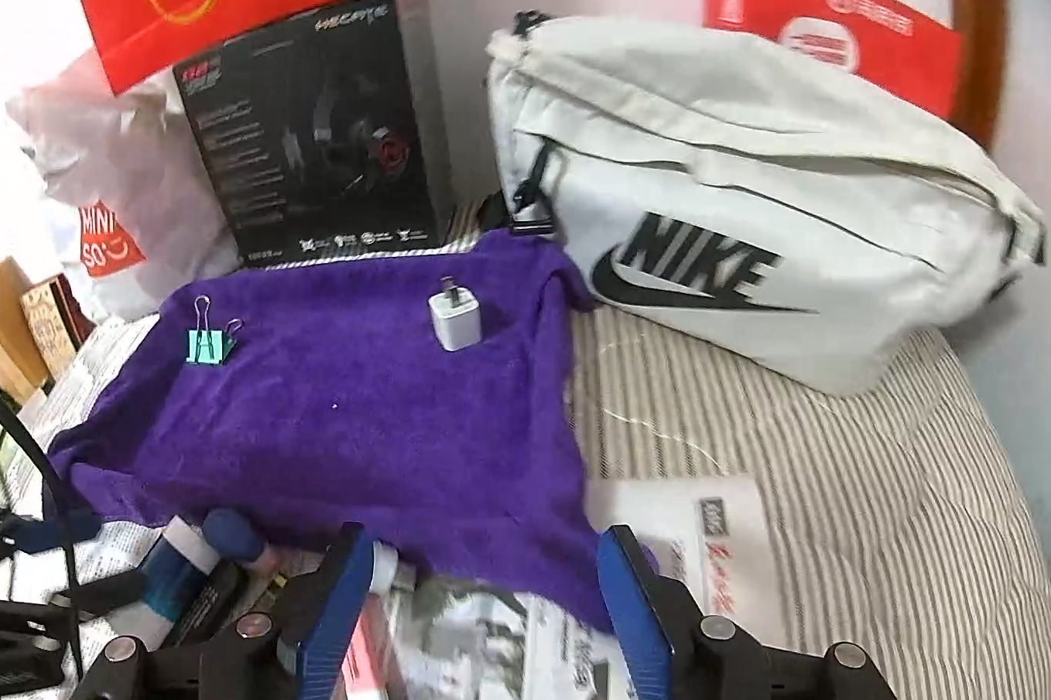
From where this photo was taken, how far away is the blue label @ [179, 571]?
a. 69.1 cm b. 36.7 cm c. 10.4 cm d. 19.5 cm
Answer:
d
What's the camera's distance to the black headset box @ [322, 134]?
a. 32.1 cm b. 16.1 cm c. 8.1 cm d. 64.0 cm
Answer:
a
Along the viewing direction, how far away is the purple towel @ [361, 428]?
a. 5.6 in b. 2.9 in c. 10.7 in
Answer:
c
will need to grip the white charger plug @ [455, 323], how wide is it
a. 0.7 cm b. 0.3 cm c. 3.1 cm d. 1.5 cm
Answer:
c
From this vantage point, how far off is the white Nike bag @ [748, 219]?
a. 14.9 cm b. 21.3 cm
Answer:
b
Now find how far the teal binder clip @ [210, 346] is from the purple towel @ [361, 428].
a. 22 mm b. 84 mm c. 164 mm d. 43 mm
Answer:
c
